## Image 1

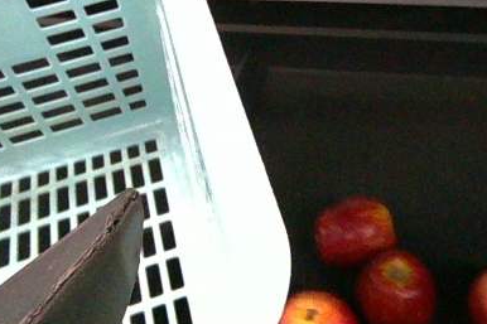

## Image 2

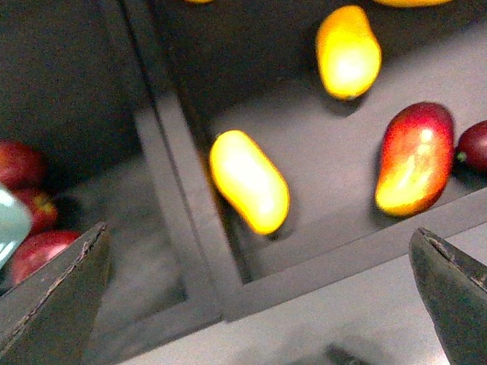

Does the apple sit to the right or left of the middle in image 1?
right

